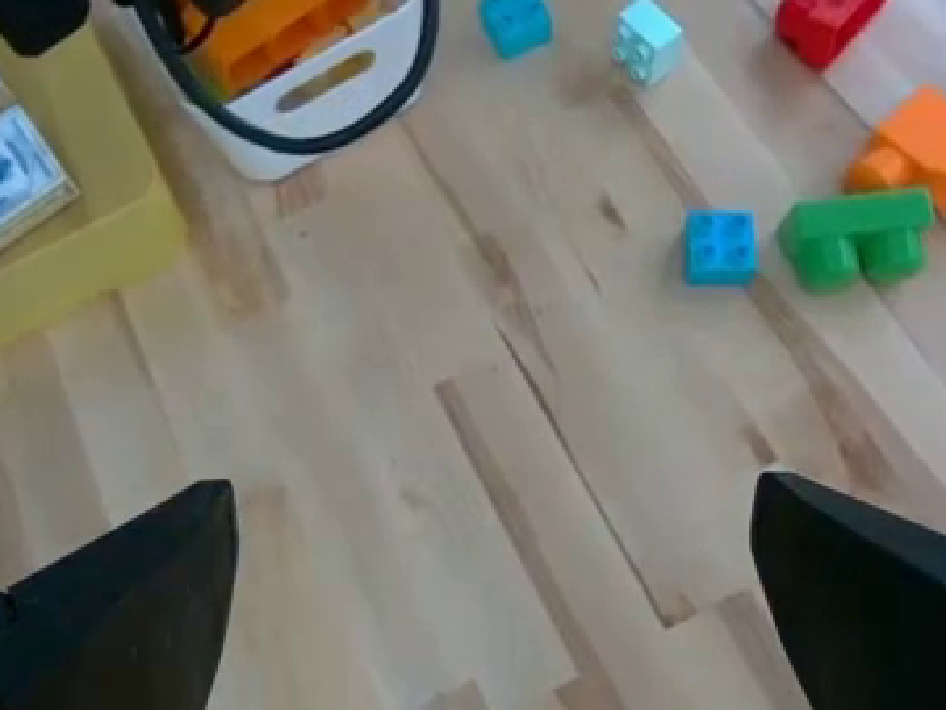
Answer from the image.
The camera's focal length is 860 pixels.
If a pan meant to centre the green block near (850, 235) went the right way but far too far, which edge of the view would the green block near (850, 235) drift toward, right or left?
Left.
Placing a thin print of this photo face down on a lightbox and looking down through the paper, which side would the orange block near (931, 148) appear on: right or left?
Left.
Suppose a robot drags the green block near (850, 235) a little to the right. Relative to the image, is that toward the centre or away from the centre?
Away from the centre.
